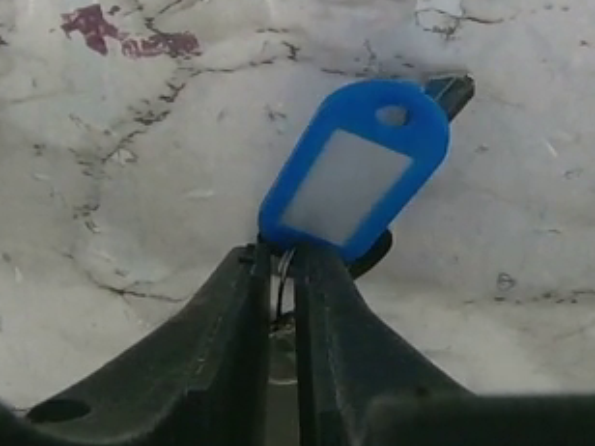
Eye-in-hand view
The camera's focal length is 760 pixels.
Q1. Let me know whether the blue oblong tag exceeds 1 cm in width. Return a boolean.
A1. True

